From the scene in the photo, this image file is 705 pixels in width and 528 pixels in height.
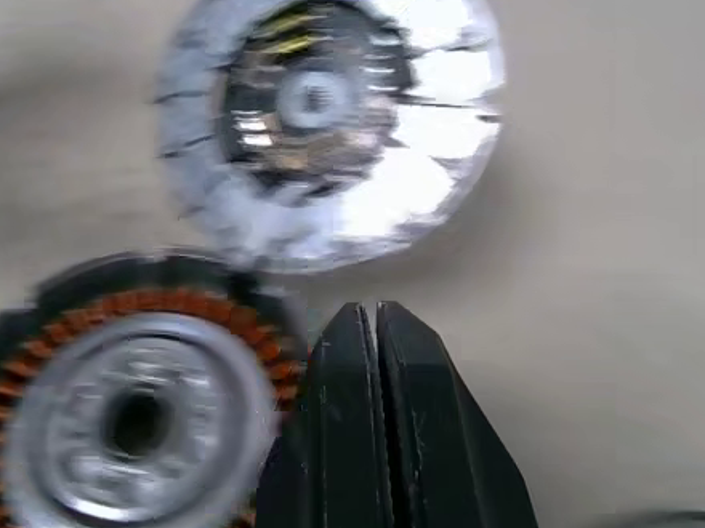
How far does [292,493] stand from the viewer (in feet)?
0.215

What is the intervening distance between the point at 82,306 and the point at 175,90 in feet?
0.183

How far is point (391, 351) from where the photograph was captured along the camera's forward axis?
0.276 ft

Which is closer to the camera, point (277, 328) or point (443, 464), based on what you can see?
point (443, 464)

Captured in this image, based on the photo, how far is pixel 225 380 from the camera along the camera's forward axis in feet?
0.425

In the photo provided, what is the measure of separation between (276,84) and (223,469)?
0.086 meters

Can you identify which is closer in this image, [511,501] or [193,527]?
[511,501]

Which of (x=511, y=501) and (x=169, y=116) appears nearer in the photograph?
(x=511, y=501)

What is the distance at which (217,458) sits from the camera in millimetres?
122

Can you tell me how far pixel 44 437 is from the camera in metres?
0.125

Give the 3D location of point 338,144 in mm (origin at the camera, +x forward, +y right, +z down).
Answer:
(142, -3, -27)

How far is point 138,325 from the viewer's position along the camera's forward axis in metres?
0.136

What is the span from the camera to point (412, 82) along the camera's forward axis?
13.7cm

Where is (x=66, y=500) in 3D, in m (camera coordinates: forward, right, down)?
(0.119, -0.055, 0.045)

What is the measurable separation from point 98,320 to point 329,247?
0.177 feet

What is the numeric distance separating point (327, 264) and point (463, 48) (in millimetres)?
54

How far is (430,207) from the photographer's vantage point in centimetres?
13.2

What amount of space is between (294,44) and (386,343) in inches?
3.48

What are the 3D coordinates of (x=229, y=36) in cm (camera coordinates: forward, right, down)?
(14.7, -2.9, -5.5)

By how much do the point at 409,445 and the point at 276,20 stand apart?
0.365ft

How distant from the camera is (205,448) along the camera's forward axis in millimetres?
124
